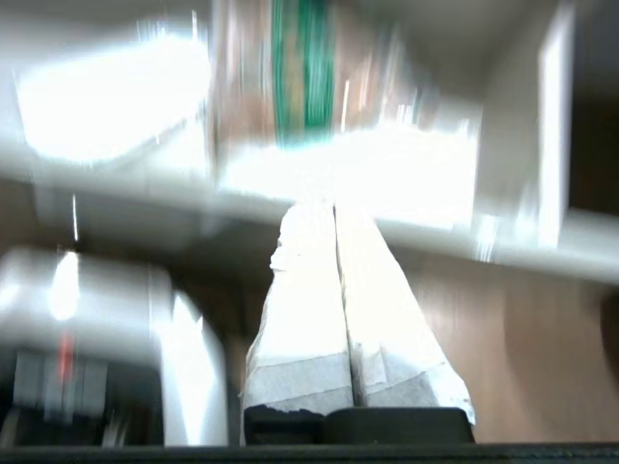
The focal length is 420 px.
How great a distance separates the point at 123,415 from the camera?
0.587 metres

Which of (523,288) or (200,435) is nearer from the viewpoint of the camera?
(200,435)

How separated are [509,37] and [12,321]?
74.5cm

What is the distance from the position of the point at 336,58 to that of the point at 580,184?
74.5cm

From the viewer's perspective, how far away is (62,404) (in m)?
0.586

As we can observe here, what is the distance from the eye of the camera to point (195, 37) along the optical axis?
1.624ft

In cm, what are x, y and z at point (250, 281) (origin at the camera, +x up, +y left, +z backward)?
(-10.2, 12.3, -86.4)

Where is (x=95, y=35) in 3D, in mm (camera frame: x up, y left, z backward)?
(256, 279, -534)

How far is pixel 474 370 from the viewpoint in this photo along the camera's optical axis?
83.3 centimetres

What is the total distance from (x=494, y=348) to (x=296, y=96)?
0.666 m

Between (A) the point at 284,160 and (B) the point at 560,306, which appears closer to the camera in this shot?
(A) the point at 284,160

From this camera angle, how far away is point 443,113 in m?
0.515

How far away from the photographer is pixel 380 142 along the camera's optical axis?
1.558 ft

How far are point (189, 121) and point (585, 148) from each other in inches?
34.95

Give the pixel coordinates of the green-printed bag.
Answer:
(301, 70)

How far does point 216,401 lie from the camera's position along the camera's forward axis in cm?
58.5

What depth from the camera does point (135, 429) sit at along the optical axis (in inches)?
22.79
